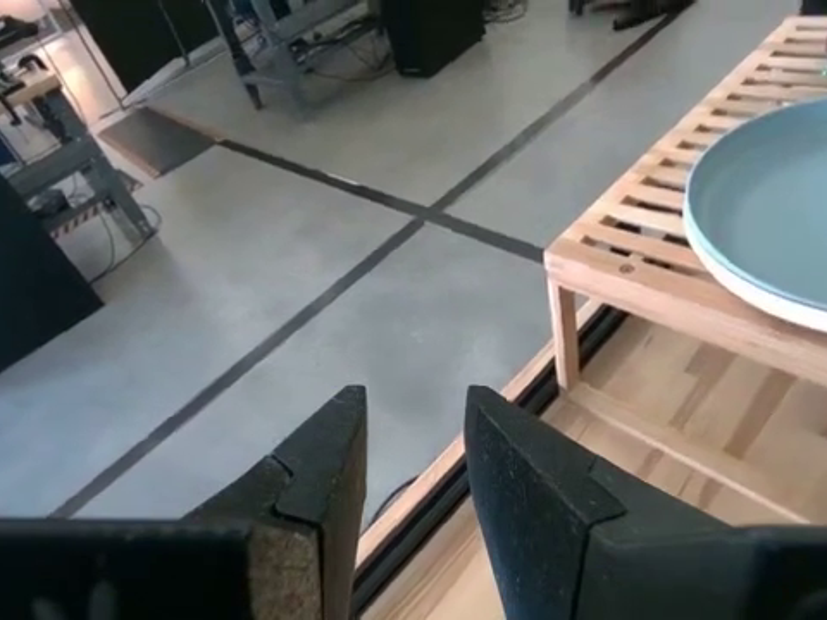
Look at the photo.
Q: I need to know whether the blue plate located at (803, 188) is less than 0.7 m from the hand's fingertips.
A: yes
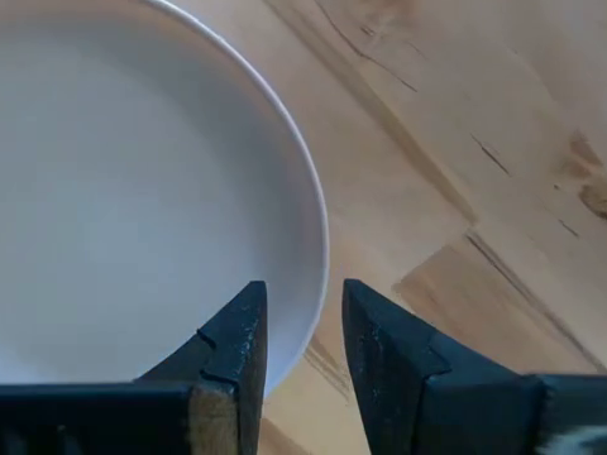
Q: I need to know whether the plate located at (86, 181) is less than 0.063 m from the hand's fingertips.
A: no
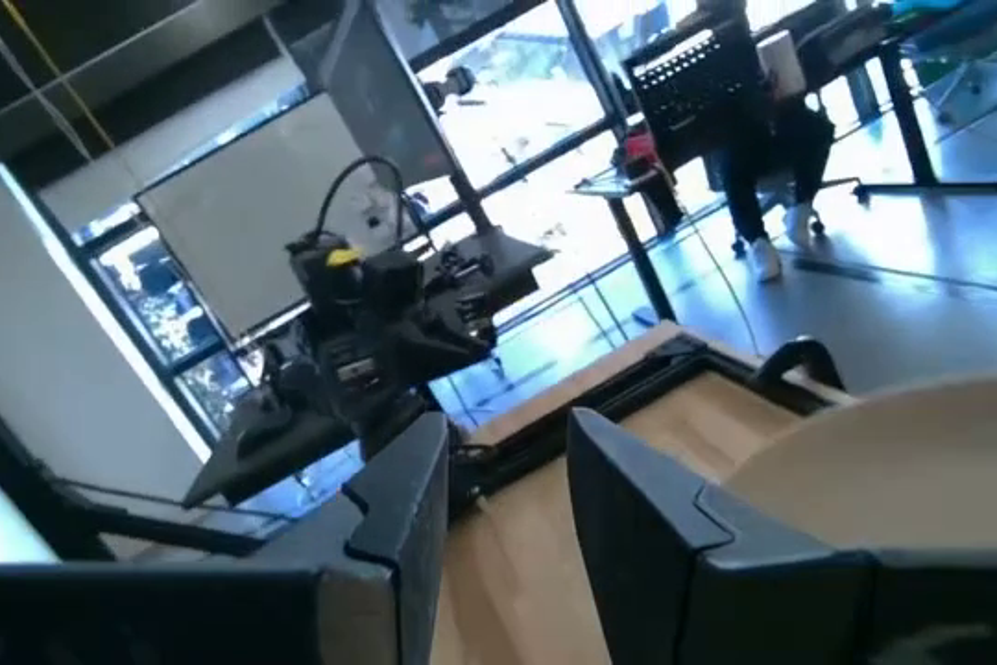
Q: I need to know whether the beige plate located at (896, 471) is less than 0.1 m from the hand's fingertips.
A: no
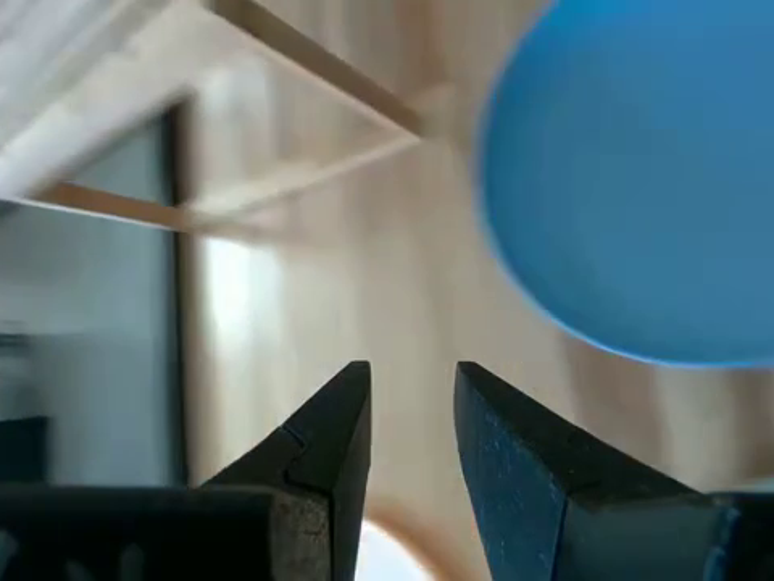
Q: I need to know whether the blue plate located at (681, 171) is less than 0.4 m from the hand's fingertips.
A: yes
